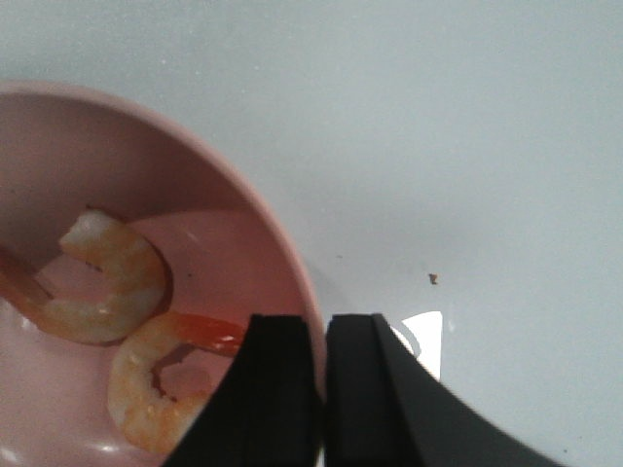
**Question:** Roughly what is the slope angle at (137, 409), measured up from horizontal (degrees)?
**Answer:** 18

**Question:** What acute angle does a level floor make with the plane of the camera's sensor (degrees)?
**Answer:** 5

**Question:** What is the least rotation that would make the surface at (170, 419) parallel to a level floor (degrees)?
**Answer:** 39

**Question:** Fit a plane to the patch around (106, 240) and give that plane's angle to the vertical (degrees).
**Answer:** 76

